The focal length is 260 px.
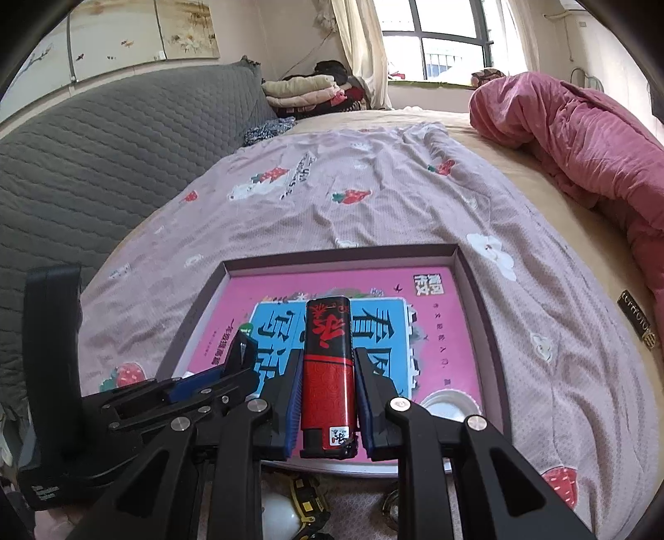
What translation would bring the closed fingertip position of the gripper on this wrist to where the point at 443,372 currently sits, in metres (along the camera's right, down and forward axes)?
(0.093, 0.031, 0.059)

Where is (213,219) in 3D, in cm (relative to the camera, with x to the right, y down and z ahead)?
(-24.5, -15.1, 48.5)

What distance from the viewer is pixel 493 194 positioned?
0.35 meters

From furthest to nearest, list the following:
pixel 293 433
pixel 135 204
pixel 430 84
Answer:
pixel 430 84
pixel 135 204
pixel 293 433

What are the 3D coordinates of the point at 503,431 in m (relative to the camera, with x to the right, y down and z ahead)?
(0.119, 0.096, 0.124)

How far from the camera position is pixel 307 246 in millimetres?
368

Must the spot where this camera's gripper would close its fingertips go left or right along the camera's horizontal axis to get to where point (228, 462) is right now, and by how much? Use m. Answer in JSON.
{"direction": "left", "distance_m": 0.028}

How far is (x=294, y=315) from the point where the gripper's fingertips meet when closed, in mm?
142

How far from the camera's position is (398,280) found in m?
0.27

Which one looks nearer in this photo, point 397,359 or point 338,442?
point 338,442

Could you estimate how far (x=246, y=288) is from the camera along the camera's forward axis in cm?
31.2

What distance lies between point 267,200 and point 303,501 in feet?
1.64

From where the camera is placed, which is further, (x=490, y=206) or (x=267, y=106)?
(x=267, y=106)

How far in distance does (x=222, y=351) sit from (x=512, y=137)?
0.94 meters

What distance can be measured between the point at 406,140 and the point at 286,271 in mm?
608

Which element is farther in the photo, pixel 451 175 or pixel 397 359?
pixel 451 175

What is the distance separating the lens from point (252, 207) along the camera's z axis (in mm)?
487

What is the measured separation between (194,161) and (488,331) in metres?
1.09

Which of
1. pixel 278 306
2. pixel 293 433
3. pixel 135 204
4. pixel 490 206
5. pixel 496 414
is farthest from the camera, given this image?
pixel 135 204

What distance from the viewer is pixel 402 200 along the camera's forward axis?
407 millimetres

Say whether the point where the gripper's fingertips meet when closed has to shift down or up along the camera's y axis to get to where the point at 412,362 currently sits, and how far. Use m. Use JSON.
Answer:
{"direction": "down", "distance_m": 0.024}

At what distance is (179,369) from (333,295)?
0.19 metres

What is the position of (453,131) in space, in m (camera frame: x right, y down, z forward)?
(0.497, -0.642, 0.787)

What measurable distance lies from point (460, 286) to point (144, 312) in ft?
1.39

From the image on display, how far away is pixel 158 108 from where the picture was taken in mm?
606

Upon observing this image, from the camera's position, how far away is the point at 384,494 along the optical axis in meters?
0.14

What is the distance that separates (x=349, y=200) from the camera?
436 millimetres
